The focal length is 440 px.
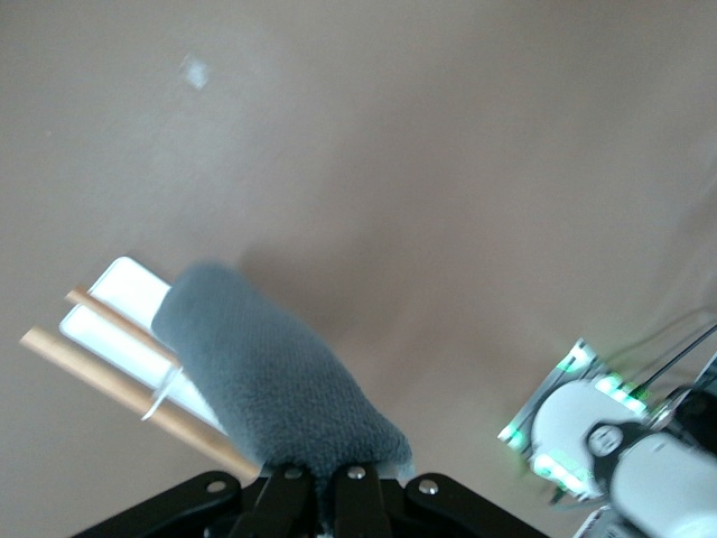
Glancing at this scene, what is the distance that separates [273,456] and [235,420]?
0.021 m

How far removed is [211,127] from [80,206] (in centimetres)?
16.6

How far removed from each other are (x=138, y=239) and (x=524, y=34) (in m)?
0.555

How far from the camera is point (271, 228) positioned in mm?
526

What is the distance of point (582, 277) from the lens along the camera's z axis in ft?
2.159

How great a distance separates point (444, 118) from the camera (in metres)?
0.563

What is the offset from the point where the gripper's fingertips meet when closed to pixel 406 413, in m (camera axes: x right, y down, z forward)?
(0.073, 0.135, 0.449)

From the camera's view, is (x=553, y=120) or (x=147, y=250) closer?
(x=147, y=250)

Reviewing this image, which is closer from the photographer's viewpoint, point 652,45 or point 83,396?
point 83,396

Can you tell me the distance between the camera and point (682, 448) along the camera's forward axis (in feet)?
1.672

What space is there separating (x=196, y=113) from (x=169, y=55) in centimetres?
6.5

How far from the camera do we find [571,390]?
653 mm

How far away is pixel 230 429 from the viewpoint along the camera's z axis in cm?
13.8

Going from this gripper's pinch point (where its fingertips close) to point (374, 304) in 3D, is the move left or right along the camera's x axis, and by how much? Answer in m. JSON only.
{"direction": "right", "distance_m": 0.027}

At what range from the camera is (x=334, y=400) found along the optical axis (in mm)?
140

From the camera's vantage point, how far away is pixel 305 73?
509 mm

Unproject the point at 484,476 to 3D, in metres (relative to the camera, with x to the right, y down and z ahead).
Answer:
(0.189, 0.314, 0.667)

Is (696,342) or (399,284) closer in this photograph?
(399,284)

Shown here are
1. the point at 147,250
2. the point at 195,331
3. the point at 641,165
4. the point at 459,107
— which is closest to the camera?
the point at 195,331

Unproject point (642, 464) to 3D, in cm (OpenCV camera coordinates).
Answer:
(33.8, 23.0, 51.8)

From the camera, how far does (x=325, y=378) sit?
0.150m

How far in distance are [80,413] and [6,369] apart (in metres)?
0.089

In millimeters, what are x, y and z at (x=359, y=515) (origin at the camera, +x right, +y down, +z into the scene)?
(-1, 52, 93)

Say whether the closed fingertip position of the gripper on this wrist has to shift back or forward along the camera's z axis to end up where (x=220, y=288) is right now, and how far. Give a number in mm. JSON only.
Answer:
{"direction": "forward", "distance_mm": 61}

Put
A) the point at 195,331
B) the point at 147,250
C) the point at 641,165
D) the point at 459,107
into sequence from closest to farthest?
the point at 195,331
the point at 147,250
the point at 459,107
the point at 641,165

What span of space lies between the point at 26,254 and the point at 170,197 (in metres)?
0.161

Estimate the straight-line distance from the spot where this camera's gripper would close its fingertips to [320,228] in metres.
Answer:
0.398
